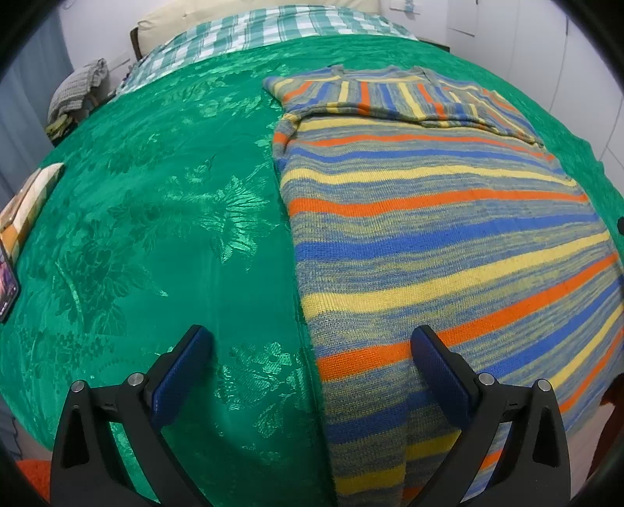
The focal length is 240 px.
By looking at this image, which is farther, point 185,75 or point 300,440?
point 185,75

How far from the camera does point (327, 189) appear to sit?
0.138m

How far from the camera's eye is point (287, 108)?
20.0 cm

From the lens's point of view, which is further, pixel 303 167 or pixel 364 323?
pixel 303 167

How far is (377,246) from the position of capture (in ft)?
0.382

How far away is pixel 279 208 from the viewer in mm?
146

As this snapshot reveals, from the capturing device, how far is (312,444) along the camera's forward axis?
0.081 m

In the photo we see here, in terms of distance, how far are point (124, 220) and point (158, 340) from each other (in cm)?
11.8

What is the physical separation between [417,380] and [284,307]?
70 millimetres

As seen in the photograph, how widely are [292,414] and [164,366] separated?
57 mm

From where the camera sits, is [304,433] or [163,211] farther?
[163,211]

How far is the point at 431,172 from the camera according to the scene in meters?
0.146

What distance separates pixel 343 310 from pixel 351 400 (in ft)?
0.123

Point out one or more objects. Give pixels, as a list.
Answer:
- flat box [27, 202]

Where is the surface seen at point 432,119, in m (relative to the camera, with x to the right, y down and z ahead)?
(0.127, -0.145, 0.195)

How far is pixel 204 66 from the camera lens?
0.516 m

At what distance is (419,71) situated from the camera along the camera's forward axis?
0.940 ft

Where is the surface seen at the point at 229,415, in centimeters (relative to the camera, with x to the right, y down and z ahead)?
(-3.7, 7.1, 8.8)
